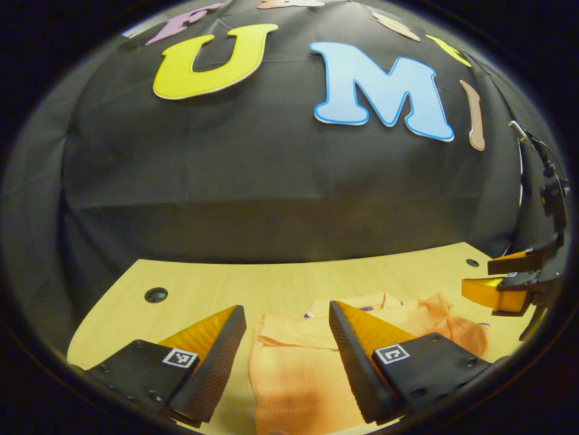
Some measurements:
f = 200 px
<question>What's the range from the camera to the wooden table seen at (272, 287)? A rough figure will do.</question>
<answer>15 in</answer>
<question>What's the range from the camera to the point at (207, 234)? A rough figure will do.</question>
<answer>17 in</answer>
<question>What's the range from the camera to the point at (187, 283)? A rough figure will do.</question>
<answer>14 in</answer>
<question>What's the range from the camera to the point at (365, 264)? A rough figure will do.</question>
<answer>18 in</answer>
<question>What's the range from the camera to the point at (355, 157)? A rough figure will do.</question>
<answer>16 in</answer>
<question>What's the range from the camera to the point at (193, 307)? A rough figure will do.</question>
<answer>12 in</answer>
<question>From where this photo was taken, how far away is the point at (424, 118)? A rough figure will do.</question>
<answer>14 in</answer>
